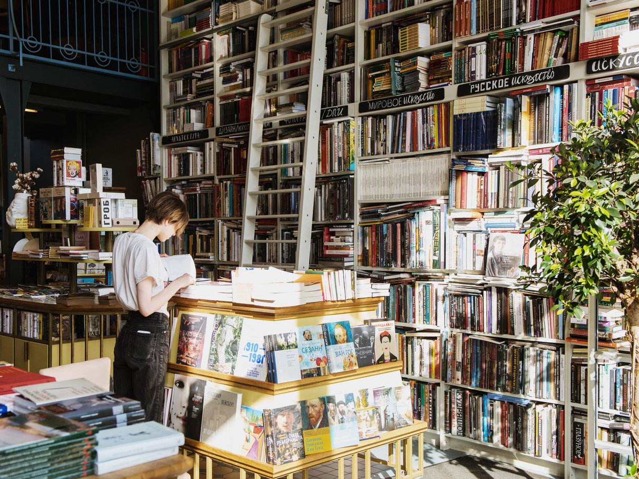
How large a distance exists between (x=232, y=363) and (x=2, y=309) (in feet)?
10.2

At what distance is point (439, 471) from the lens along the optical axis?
3.84m

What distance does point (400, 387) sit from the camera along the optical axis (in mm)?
3169

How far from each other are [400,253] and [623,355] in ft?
5.34

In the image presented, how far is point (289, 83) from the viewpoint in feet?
18.3

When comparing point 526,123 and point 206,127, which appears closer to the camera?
point 526,123

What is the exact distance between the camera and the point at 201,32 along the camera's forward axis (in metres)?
6.17

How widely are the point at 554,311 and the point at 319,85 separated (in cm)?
244

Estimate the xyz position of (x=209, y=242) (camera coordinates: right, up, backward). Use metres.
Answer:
(-1.10, -0.03, -6.13)

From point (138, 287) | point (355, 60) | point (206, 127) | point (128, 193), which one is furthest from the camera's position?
point (128, 193)

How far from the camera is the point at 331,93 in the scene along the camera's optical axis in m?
5.12

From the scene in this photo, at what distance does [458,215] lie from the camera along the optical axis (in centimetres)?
424

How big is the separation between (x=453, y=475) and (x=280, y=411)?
5.40 feet

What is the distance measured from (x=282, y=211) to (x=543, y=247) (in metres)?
2.99

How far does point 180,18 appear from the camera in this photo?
6.68 m

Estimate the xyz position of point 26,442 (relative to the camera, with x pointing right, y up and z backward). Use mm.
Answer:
(-666, -462, -1392)

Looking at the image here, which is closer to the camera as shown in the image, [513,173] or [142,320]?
[142,320]

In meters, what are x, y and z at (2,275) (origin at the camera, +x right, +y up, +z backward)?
(-3.29, -0.37, -6.36)

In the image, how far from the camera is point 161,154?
6.73m

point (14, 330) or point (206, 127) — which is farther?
point (206, 127)

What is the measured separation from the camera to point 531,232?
9.20ft

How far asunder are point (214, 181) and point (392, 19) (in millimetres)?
2351

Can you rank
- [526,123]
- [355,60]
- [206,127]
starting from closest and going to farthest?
[526,123] < [355,60] < [206,127]
